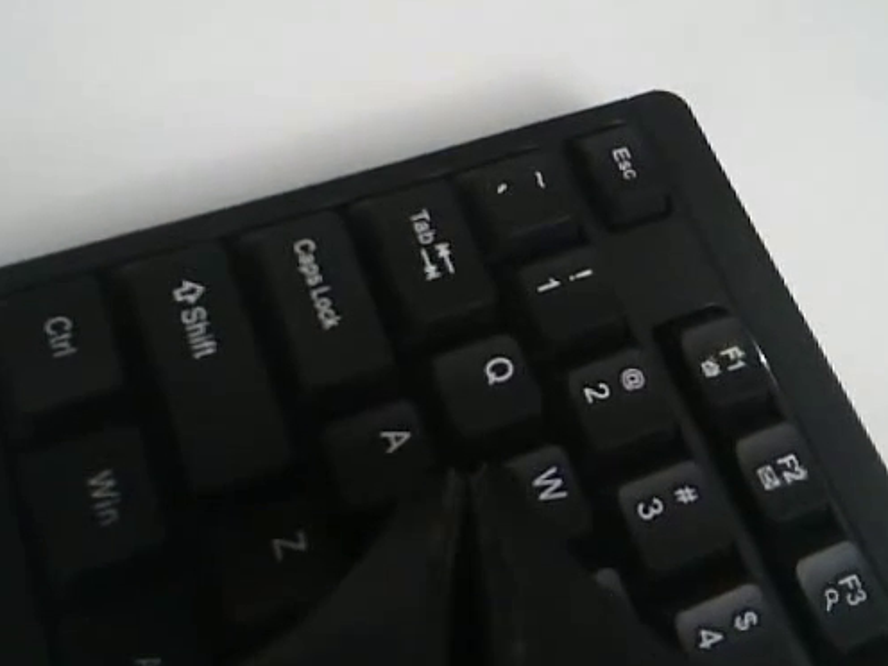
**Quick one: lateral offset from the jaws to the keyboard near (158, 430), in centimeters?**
4.4 centimeters to the left

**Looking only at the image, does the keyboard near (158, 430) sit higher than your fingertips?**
yes

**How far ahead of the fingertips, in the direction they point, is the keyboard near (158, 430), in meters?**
0.014 meters

